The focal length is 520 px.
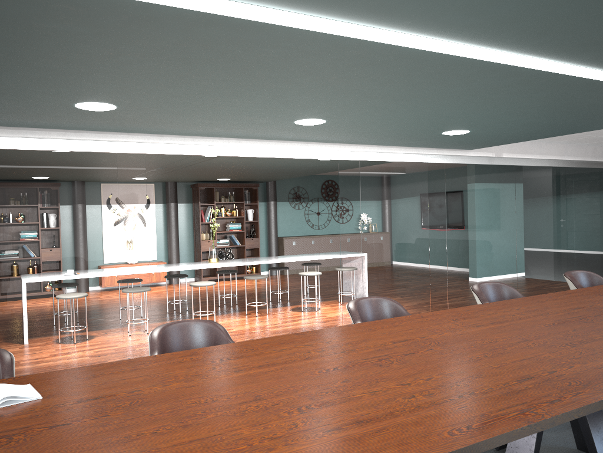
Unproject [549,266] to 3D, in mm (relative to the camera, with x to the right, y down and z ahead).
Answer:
(3469, 557, 7317)

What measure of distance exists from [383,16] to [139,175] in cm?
314

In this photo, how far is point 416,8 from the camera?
1.88m

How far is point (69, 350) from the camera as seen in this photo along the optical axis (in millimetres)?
4274

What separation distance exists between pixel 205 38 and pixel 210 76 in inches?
22.8

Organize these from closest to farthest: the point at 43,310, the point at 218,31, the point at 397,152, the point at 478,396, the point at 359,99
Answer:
1. the point at 478,396
2. the point at 218,31
3. the point at 359,99
4. the point at 43,310
5. the point at 397,152

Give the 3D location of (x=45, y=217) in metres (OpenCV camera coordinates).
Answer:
(-2.05, -0.07, 4.18)

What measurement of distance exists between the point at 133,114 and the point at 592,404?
3.18m

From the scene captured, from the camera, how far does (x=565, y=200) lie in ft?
24.6

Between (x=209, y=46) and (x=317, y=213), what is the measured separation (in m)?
10.1

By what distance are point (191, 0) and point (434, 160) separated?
4.91m

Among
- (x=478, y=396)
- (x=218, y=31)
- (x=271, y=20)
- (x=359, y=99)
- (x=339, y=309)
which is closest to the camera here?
(x=478, y=396)

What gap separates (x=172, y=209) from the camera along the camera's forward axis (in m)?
10.3

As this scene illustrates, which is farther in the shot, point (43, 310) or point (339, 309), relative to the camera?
point (339, 309)

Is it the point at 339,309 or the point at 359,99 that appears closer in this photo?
the point at 359,99

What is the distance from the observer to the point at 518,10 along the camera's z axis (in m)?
1.93

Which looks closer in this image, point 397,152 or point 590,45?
point 590,45

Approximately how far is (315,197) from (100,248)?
817 centimetres

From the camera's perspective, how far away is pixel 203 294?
349 inches

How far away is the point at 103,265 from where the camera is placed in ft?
14.4

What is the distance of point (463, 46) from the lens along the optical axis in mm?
2298

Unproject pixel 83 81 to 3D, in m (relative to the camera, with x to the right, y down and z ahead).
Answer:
(-1.13, -0.76, 2.72)

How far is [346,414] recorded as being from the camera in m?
1.55
